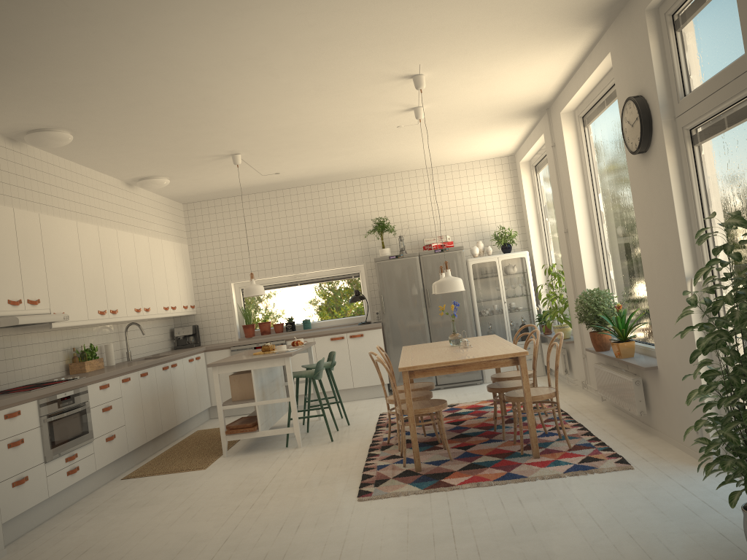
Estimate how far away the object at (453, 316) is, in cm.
557.4
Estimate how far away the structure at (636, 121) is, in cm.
416.4
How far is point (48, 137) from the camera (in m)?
5.088
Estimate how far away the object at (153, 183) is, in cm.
720.9
